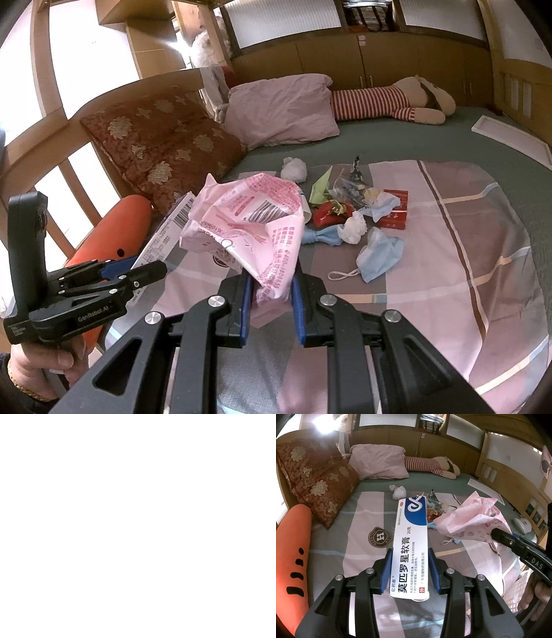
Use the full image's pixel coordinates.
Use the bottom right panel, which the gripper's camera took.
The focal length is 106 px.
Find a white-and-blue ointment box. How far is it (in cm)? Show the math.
Pixel: (411, 541)
Edge pixels: (393, 549), (428, 548)
Size in the image = √((428 − 393)² + (549 − 548)²) = 35 px
True size ≈ 3.7 cm
Depth = focal length × true size / size in the image = 106 × 3.7 / 35 = 11.2 cm
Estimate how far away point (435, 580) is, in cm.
7.3
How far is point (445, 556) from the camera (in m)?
0.312
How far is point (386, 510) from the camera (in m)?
0.435
